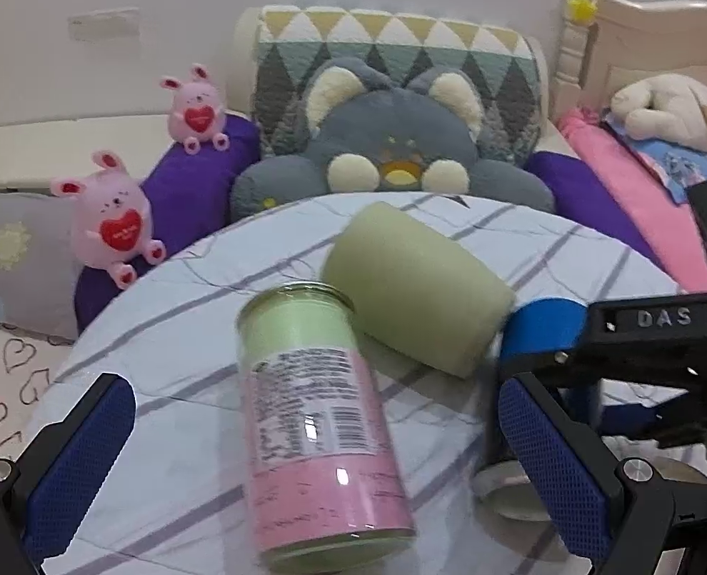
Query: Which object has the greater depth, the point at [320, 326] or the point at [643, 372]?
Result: It's the point at [320, 326].
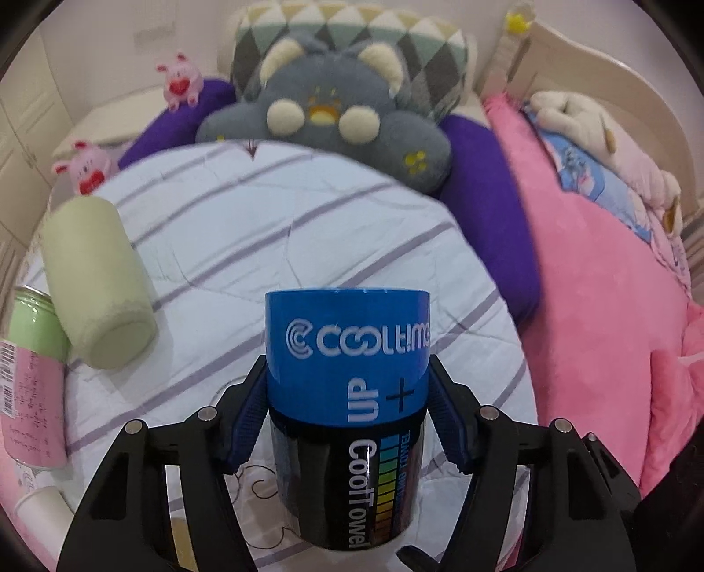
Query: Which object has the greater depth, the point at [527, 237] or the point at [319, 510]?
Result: It's the point at [527, 237].
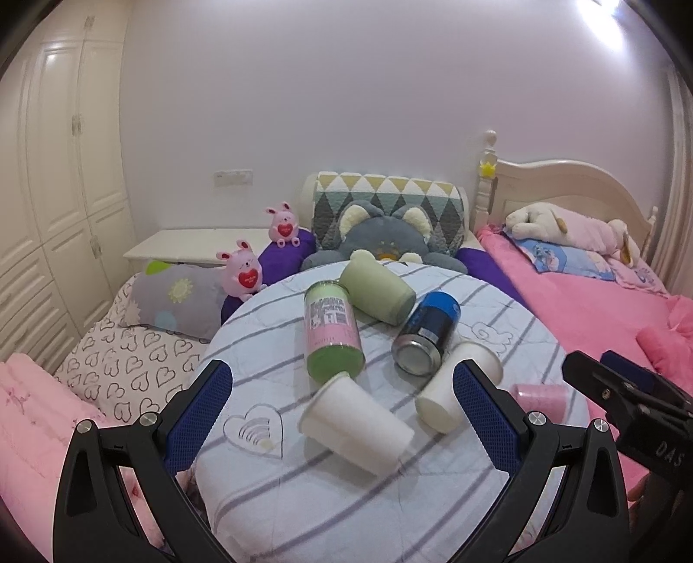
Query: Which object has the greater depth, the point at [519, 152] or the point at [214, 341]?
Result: It's the point at [519, 152].
